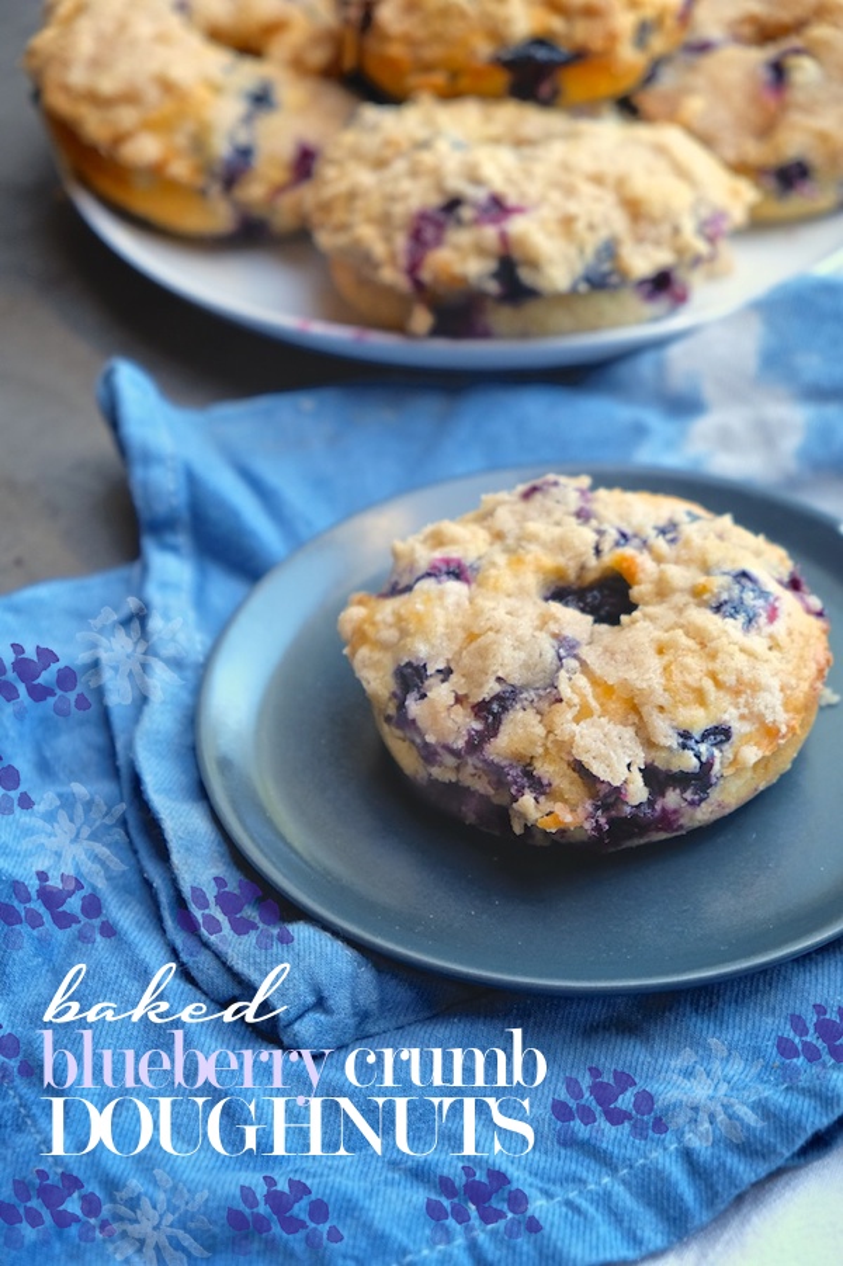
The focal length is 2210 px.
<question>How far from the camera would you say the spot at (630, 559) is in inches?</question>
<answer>15.6 in</answer>
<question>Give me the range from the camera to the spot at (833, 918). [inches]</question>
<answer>14.5 in</answer>
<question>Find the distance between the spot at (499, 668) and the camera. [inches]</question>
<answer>15.0 in</answer>
